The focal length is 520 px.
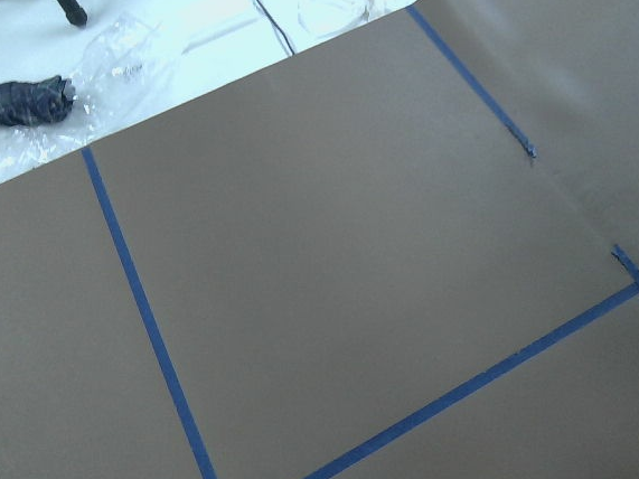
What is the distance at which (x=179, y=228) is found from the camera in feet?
1.667

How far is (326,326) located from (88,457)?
0.716 feet

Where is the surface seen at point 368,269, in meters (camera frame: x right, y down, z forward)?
(0.045, 0.027, 0.476)

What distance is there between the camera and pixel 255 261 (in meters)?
0.488

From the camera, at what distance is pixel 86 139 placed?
2.231 feet

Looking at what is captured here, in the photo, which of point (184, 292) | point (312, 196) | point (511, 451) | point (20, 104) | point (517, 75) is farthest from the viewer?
point (20, 104)

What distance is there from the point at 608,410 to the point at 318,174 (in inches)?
12.92

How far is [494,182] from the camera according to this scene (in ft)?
1.655

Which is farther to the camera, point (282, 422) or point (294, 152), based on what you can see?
point (294, 152)

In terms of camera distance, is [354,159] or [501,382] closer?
[501,382]

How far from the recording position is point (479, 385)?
1.391 feet

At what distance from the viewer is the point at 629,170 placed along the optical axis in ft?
1.638

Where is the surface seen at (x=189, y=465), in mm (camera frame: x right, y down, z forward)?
(-103, 179, 415)

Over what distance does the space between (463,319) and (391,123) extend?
0.219 m

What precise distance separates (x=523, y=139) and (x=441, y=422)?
292 mm

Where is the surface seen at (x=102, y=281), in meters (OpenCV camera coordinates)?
(-0.202, 0.039, 0.491)

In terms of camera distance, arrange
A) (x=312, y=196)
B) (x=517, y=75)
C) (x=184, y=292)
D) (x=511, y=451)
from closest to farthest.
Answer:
(x=511, y=451), (x=184, y=292), (x=312, y=196), (x=517, y=75)

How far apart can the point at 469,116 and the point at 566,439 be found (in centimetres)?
31.9

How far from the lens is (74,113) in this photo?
2.250 feet

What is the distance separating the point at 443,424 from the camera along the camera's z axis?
1.356 ft

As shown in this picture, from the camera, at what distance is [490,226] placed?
0.485m

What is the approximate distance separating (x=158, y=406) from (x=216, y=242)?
0.154 m

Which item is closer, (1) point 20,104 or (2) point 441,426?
(2) point 441,426
